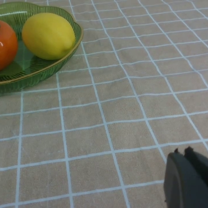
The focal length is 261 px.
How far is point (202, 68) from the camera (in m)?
0.367
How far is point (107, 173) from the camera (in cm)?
25.1
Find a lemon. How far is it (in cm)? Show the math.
Pixel: (48, 35)
Opposite edges: (28, 17), (68, 53)
Apparent size = √((68 − 28)² + (53 − 17)²) = 54 px
Actual size ≈ 7.5 cm
Distance = focal length × actual size / apparent size = 261 × 7.5 / 54 = 36.2 cm
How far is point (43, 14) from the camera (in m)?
0.368
